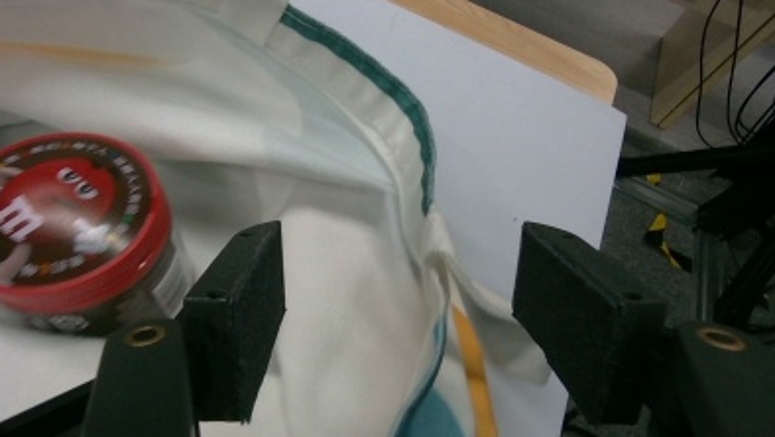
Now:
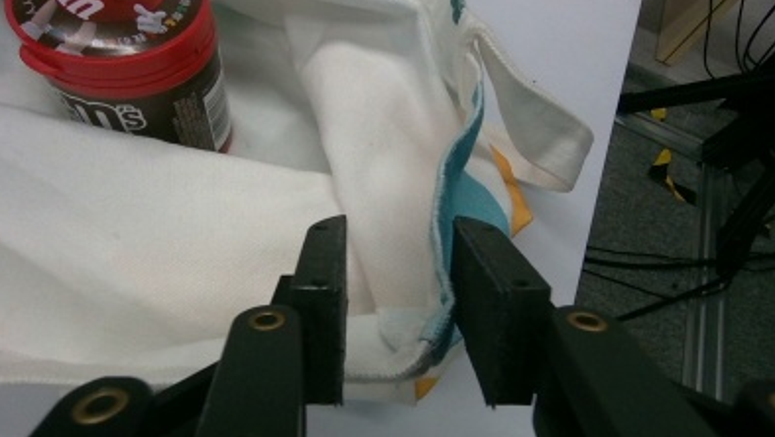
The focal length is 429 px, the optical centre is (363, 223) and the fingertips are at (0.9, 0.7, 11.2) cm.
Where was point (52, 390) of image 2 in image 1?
out of view
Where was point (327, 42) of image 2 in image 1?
[294, 205]
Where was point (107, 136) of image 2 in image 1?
[41, 346]
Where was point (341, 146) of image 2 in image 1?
[295, 349]
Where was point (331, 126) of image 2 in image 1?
[288, 322]
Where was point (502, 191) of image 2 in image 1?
[465, 402]
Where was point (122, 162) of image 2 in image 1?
[51, 379]
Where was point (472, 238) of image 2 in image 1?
out of view
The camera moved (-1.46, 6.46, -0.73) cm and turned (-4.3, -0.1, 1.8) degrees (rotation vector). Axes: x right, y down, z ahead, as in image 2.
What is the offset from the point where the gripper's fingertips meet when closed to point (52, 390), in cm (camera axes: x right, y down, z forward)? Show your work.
In image 1: out of view, so can't triangulate
Depth ≈ 13.9 cm
Right of the camera ≈ -10.2 cm
Down from the camera ≈ 5.5 cm
Offset = (right, down, depth) - fingertips = (-10.2, 5.5, 13.9) - (0.9, 0.7, 11.2) = (-11.1, 4.8, 2.7) cm
Between the fingers? no
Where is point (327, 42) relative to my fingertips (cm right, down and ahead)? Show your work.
In image 1: (294, 205)
Lens distortion: small
With the camera's turn undone = (294, 205) rotated by (4.3, 0.1, -1.8) degrees = (293, 175)
Disparity in y = 175 - 42 = 133 px
Pixels from centre = 175 - 223 = -48 px
Depth = (focal length * move down - pixels from centre * move ahead) / disparity = (429 * 6.46 - (-48) * (-0.73)) / 133 = (2771.34 - 35.04) / 133 = 2736.3 / 133 = 20.6 cm
Right of the camera = (x - centre x) * depth / focal length = (327 - 363) * 20.6 / 429 = -1.7 cm
Down from the camera = (y - centre y) * depth / focal length = (42 - 223) * 20.6 / 429 = -8.7 cm
Offset = (right, down, depth) - fingertips = (-1.7, -8.7, 20.6) - (0.9, 0.7, 11.2) = (-2.6, -9.4, 9.4) cm
Between the fingers? no
